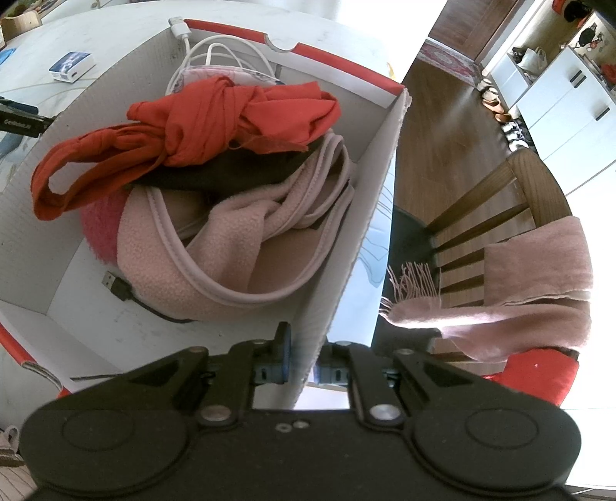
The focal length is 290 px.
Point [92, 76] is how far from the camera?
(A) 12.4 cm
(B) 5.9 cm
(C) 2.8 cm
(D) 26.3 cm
D
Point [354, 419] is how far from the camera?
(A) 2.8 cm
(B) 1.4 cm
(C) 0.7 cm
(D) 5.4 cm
D
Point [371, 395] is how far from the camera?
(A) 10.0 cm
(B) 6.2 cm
B
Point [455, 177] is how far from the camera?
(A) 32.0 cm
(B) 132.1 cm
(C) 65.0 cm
B
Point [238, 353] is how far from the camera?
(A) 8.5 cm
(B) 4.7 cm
A
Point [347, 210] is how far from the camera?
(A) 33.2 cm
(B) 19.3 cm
B
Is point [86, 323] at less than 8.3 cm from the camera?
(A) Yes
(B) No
B
